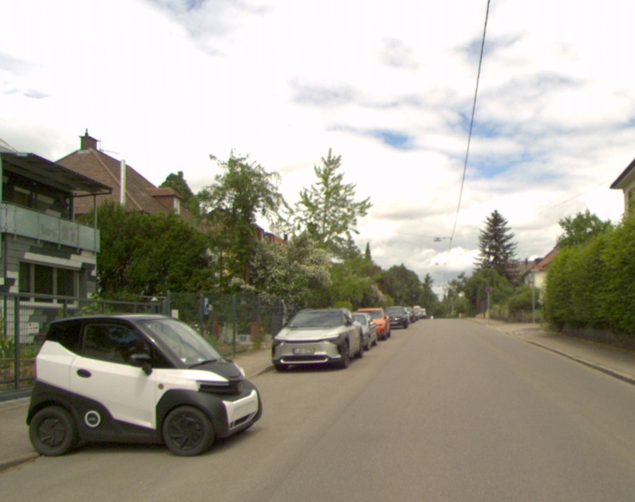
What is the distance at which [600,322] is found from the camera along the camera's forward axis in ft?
50.1

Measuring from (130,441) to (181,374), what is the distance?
1.07m

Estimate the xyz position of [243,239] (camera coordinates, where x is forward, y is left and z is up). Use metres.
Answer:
(26.15, 2.97, 0.40)

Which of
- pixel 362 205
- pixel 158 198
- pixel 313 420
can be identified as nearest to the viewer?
pixel 313 420

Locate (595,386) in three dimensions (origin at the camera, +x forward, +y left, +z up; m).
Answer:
(10.05, -5.77, -2.75)

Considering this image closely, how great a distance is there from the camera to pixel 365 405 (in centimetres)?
907

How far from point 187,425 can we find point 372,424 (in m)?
2.75

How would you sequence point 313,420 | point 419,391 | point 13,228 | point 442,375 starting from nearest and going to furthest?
point 313,420 → point 419,391 → point 442,375 → point 13,228

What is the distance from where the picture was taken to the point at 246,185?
25.5 m

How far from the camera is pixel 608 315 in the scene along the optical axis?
14.0m

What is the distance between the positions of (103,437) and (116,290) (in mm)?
23640

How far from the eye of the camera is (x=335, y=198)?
3346 cm

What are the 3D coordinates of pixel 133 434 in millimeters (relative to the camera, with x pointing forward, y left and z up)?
(6182, 1879, -1988)

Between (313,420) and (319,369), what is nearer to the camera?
(313,420)

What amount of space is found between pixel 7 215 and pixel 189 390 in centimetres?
1635

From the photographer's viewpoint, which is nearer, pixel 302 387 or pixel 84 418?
pixel 84 418

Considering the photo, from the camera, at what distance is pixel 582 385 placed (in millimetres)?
10291

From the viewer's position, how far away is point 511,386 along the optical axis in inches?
402

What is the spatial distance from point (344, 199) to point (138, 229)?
12.9 metres

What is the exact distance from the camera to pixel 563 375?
11.6 meters

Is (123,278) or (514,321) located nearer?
(123,278)

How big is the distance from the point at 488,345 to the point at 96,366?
1746cm

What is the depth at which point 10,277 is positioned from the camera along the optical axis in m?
20.1
